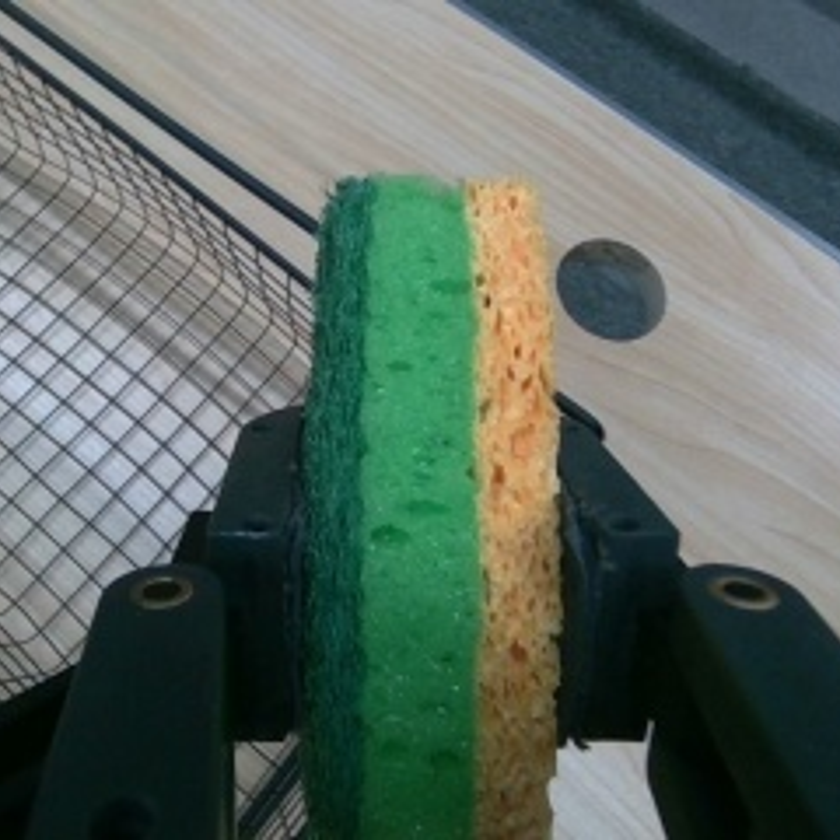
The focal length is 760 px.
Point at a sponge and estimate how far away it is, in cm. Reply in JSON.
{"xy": [432, 414], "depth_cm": 7.6}
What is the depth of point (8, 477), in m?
0.274
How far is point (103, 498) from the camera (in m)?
0.276
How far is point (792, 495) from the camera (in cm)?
30.7
